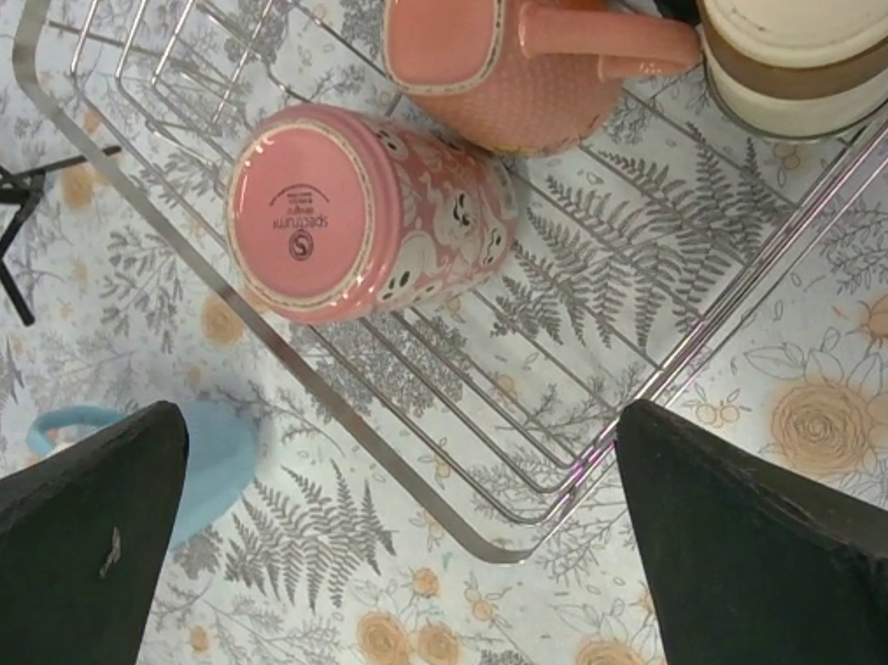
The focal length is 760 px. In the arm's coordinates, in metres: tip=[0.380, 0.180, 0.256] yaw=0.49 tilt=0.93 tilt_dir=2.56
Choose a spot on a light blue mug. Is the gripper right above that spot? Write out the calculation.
Light blue mug: pixel (219, 434)
Spot straight below the gripper: (689, 319)
Offset right in the image ≈ -0.284 m
Offset up in the image ≈ -0.084 m
Image right, in the arm's axes = (cos(yaw), sin(yaw)) = (cos(0.49), sin(0.49)) = (0.882, 0.471)
Image up, in the arm's axes = (-sin(yaw), cos(yaw)) = (-0.471, 0.882)
Move = offset right × image right + offset up × image up = -0.284 × (0.882, 0.471) + (-0.084) × (-0.471, 0.882) = (-0.211, -0.208) m
Target = tip + move = (0.380, 0.180) + (-0.211, -0.208) = (0.169, -0.028) m
Length of the move = √((-0.211)² + (-0.208)²) = 0.296 m
Lined up (within 0.02 m)? 0.296 ≥ 0.02, so no
